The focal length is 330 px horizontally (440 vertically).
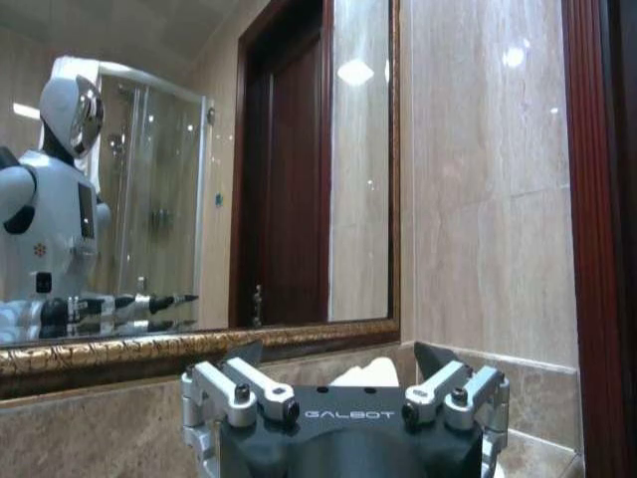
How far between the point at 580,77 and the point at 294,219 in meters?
1.139

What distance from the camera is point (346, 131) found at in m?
1.227

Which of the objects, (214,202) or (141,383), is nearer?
(141,383)

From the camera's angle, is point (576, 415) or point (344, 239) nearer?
point (576, 415)

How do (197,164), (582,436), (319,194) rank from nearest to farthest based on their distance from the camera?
(582,436) → (319,194) → (197,164)

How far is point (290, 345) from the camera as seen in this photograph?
2.050 ft

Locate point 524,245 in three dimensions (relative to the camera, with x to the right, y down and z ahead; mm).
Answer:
(471, 5, 756)

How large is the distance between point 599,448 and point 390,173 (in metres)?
0.613

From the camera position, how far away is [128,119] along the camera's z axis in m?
1.975

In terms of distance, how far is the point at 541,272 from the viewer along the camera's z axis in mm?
725

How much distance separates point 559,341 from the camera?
0.686 meters

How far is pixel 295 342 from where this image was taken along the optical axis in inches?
24.93

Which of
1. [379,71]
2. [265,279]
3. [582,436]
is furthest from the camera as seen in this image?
[265,279]

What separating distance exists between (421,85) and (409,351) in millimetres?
604

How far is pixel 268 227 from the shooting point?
1743 millimetres

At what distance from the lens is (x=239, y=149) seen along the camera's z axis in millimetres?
1802

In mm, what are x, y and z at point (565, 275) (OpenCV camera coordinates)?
(520, 53, 691)

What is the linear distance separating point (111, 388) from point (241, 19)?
6.291ft

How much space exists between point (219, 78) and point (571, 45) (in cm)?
193.4

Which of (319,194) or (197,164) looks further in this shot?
(197,164)

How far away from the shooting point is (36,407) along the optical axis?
0.389 metres

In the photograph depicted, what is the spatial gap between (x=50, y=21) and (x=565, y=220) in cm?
209.0

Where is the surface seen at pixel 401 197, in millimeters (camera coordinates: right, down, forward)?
(234, -98, 954)
